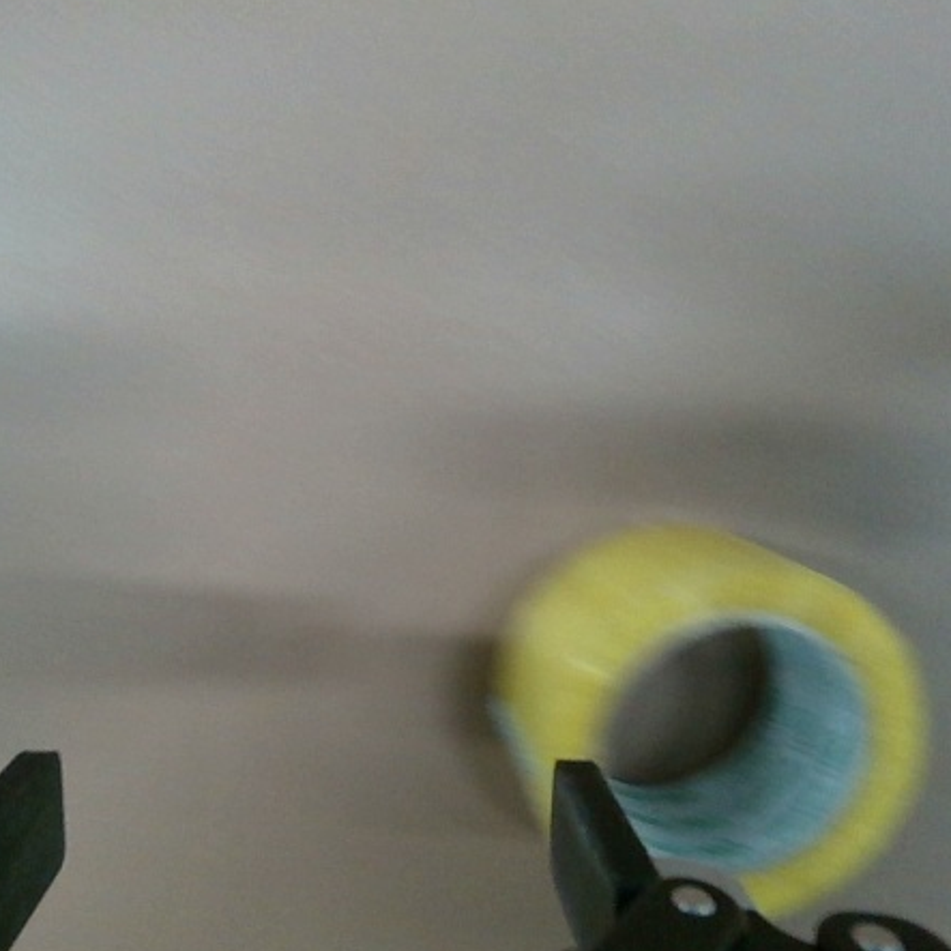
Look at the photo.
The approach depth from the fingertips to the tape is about 8 cm.
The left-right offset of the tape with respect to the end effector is 14 cm right.
